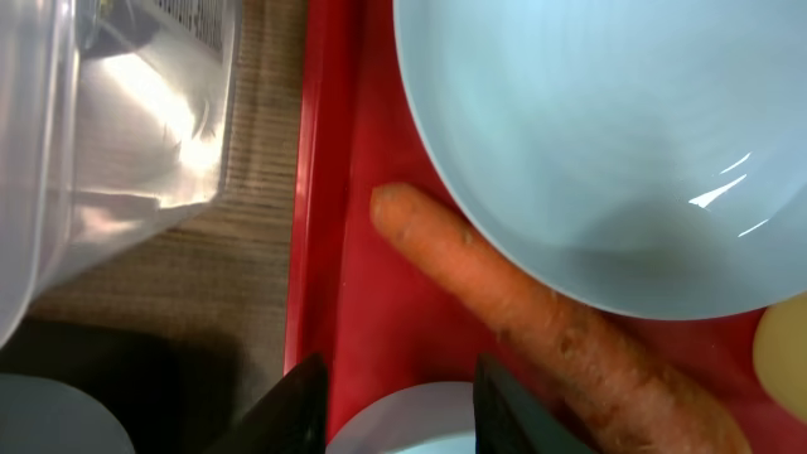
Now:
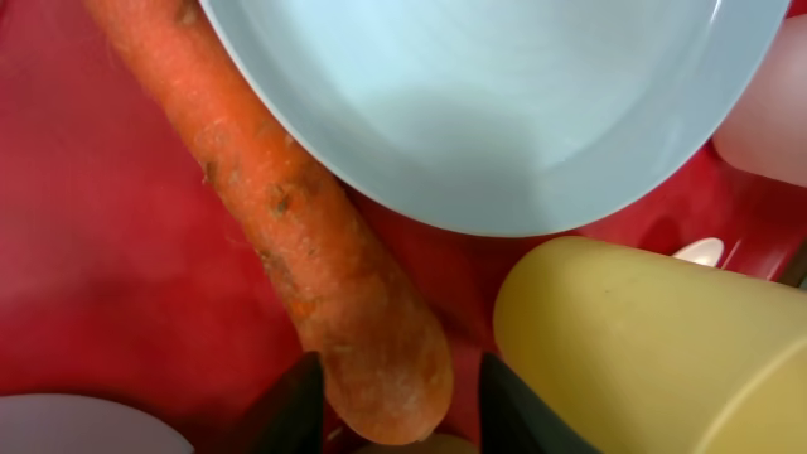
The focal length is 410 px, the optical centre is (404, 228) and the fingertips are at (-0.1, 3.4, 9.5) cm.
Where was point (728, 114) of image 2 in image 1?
out of view
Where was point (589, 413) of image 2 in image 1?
out of view
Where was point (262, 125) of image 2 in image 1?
[536, 293]
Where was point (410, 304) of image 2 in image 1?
[690, 394]
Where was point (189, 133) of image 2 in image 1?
[486, 313]
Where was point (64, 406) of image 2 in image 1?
out of view
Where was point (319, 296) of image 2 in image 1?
[614, 407]
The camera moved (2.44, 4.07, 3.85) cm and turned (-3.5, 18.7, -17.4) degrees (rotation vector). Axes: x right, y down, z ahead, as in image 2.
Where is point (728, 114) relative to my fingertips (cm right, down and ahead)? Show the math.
Match in image 1: out of view, so can't triangulate
Depth by eye ≈ 14.4 cm
Right of the camera ≈ 11.5 cm
Down from the camera ≈ -4.1 cm
Offset = (right, down, depth) - fingertips = (11.5, -4.1, 14.4) - (-0.1, 3.4, 9.5) = (11.6, -7.5, 4.9) cm
Between the fingers? no
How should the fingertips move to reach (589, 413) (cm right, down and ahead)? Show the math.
Match in image 1: out of view, so can't triangulate
Depth by eye ≈ 9.6 cm
Right of the camera = (x - centre x) × depth / focal length = (589 - 404) × 9.6 / 410 = 4.3 cm
Down from the camera = (y - centre y) × depth / focal length = (413 - 228) × 9.6 / 410 = 4.3 cm
Offset = (right, down, depth) - fingertips = (4.3, 4.3, 9.6) - (-0.1, 3.4, 9.5) = (4.4, 0.9, 0.1) cm
Between the fingers? maybe
